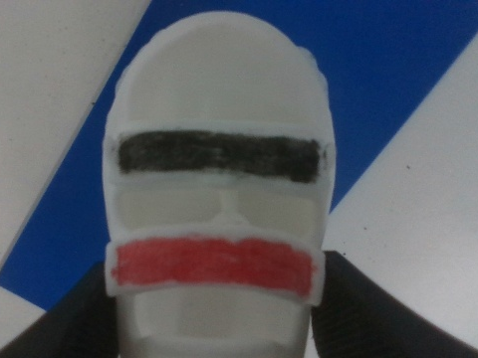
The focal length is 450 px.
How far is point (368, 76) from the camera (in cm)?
17.1
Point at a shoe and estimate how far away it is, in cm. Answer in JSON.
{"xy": [219, 189], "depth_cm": 9.0}
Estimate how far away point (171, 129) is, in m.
0.09
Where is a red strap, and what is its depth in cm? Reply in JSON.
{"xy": [214, 264], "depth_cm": 8.7}
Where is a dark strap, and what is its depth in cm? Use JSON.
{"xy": [219, 157], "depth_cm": 9.0}
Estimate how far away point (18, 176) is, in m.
0.18
